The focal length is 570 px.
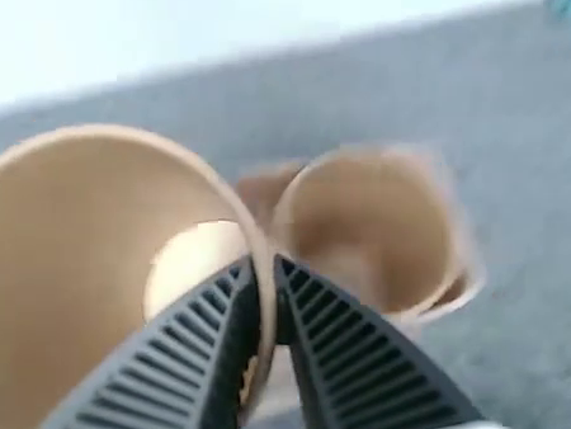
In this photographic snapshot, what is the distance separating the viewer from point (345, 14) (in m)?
0.471

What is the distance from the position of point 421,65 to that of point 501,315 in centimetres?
21.1

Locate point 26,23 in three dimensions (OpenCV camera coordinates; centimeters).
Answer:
(-17.2, -12.7, 39.3)

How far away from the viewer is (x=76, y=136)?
0.142 meters

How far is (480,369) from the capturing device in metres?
0.350

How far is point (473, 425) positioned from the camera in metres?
0.081

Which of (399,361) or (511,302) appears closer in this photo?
(399,361)

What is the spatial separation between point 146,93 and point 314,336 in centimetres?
36.9

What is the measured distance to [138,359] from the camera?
0.100 metres

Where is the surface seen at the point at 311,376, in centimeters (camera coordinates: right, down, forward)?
(0.4, 2.7, 9.7)

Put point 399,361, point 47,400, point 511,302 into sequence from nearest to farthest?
point 399,361 < point 47,400 < point 511,302

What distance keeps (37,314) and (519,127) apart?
38.0 cm

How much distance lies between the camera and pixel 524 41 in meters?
0.476

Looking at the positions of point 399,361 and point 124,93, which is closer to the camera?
point 399,361

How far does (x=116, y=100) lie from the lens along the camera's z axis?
0.437 m

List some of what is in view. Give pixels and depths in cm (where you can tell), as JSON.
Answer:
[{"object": "stacked paper cups", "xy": [371, 229]}, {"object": "paper cup", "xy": [55, 267], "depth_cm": 17.1}]

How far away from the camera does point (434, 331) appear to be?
35.9 cm

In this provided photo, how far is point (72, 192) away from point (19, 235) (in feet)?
0.058
